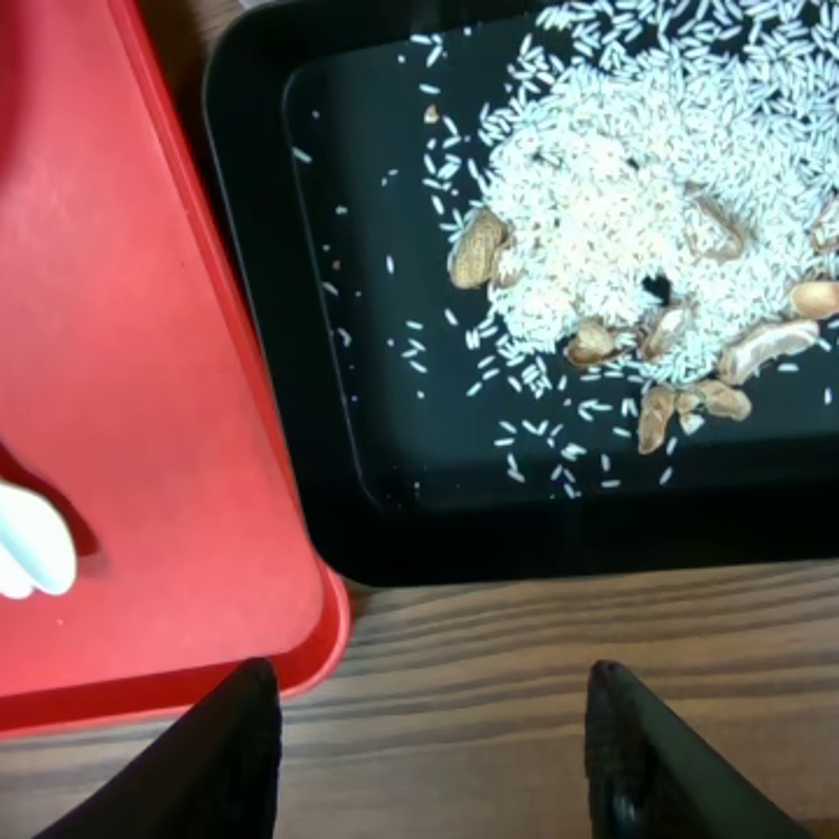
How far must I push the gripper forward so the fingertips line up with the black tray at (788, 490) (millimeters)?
Approximately 161 mm.

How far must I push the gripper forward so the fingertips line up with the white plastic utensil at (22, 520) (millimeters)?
Approximately 195 mm.

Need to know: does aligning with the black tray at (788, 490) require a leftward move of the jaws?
Nope.

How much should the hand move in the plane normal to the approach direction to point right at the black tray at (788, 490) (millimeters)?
126 mm right, 63 mm down.

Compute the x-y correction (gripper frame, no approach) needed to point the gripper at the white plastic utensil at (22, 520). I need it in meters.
0.17 m left, 0.10 m down.

